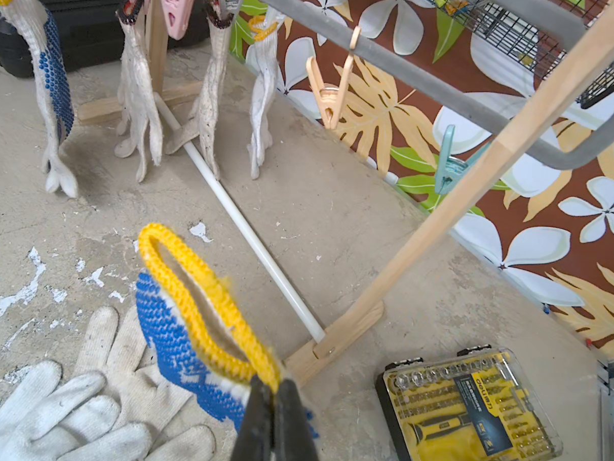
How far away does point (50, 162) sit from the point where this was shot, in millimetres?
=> 355 mm or so.
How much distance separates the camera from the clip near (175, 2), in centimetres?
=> I'd say 28.5 cm.
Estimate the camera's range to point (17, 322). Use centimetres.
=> 30.0 cm, roughly.
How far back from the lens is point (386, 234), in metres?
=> Point (386, 234) sits about 0.555 m away.
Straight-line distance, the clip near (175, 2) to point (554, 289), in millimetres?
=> The distance is about 680 mm.
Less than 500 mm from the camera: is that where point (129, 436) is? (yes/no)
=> Yes
